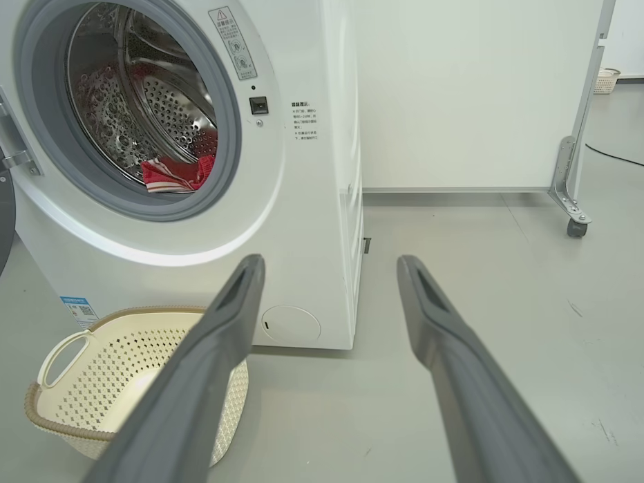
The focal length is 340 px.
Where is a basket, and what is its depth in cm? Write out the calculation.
Pixel: (79, 408)
Opposite edges: (53, 433), (144, 309)
Size in the image = √((144 − 53)² + (433 − 309)²) = 154 px
Actual size ≈ 22.5 cm
Distance from the camera = focal length × actual size ÷ size in the image = 340 × 22.5 ÷ 154 = 49.7 cm
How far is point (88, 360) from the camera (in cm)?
54.3
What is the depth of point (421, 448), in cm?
48.9
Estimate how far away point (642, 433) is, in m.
0.468
